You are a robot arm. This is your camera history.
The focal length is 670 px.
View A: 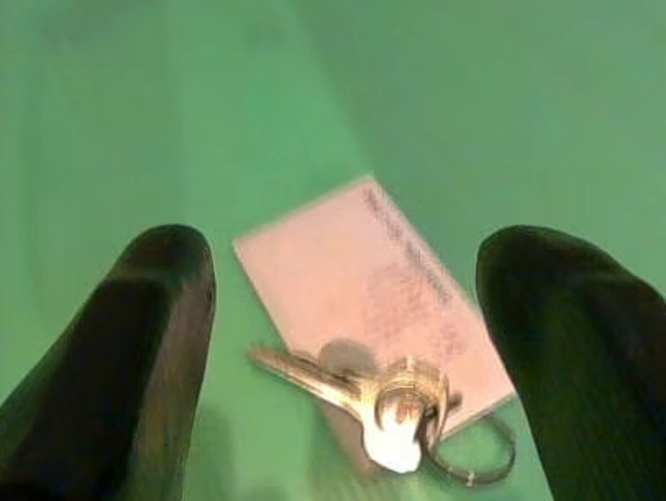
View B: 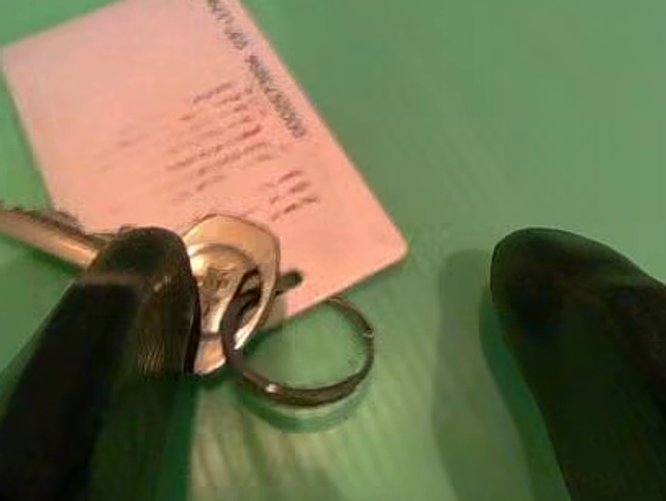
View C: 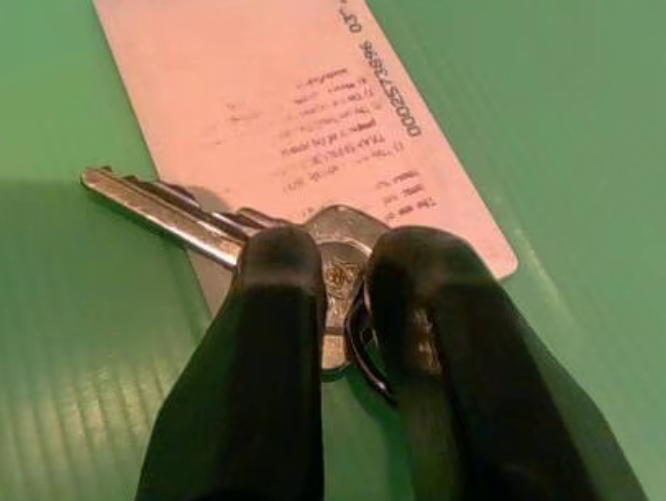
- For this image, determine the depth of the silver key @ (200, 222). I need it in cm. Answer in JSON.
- {"result_cm": 11.5}
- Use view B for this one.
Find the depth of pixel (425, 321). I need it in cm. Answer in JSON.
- {"result_cm": 11.1}
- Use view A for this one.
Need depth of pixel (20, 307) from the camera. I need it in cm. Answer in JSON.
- {"result_cm": 21.5}
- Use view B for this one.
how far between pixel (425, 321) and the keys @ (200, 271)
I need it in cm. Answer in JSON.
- {"result_cm": 3.7}
